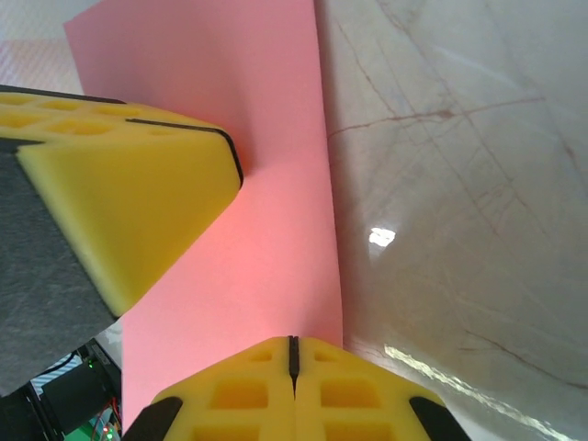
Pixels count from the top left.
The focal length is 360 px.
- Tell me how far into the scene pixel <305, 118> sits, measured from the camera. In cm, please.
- 8.2 cm
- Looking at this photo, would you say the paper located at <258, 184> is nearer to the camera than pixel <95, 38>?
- yes
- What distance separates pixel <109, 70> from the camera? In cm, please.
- 11.8 cm
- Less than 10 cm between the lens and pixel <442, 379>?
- yes
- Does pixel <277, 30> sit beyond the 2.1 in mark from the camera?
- yes
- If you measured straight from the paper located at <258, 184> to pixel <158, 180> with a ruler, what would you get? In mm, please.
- 33 mm
